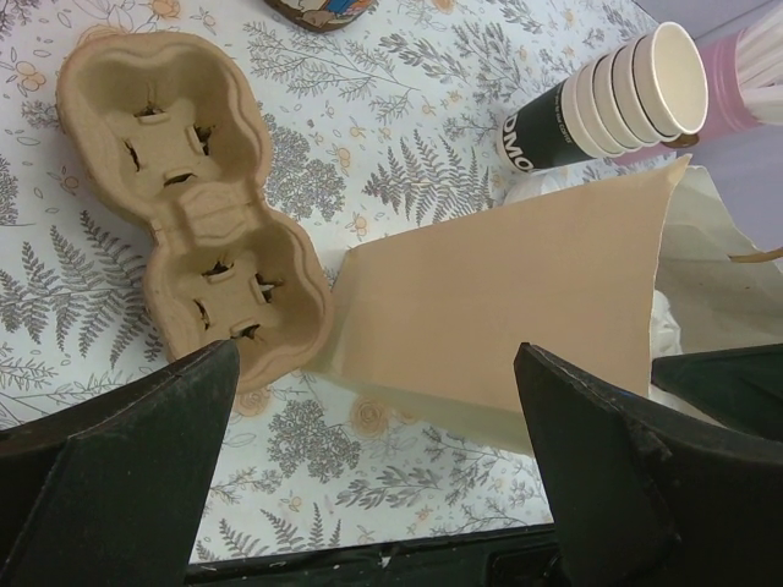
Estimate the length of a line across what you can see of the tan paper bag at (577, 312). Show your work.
Physical span ≈ 24.7 cm
Endpoints: (331, 379), (756, 265)
Apparent span = √((756 − 331)² + (379 − 265)²) = 440 px
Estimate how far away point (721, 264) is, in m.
0.232
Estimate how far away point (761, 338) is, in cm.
26.0
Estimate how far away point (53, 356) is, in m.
0.292
